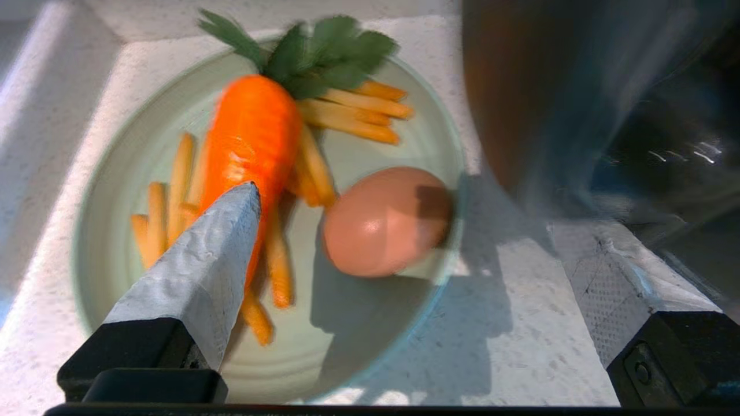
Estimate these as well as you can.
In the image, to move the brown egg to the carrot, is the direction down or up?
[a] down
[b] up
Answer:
b
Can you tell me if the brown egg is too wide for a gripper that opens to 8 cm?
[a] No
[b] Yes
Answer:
a
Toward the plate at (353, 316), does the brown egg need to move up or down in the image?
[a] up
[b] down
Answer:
b
